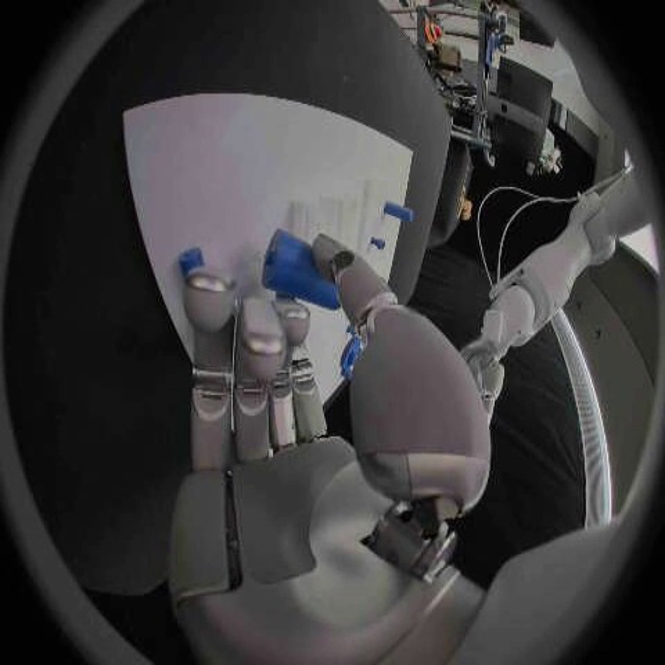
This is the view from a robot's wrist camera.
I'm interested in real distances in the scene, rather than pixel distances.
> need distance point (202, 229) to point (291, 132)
3.4 inches
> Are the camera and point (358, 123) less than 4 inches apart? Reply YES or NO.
NO
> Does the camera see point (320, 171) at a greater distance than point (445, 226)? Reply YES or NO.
NO
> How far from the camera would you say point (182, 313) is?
4.2 inches
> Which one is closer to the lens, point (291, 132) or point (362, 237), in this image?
point (291, 132)
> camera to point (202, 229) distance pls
3.8 inches
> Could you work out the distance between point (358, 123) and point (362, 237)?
4.5 inches
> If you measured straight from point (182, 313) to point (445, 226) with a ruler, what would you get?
62.2 inches
